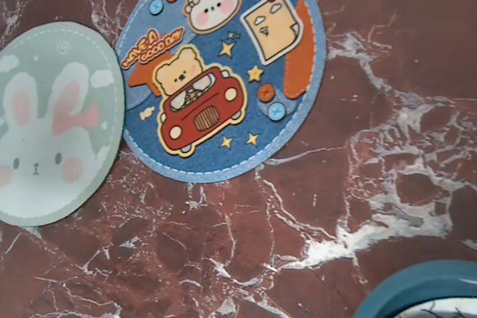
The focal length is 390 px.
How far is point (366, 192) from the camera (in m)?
0.264
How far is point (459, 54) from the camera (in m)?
0.261
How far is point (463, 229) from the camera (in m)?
0.244
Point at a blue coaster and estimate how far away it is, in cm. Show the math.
Location: (223, 37)
Endpoints: (123, 74), (325, 54)
Size in the image = sqrt((325 - 123)^2 + (74 - 54)^2) = 203 px
True size: about 17.0 cm
Distance = focal length * true size / size in the image = 390 * 17.0 / 203 = 32.7 cm
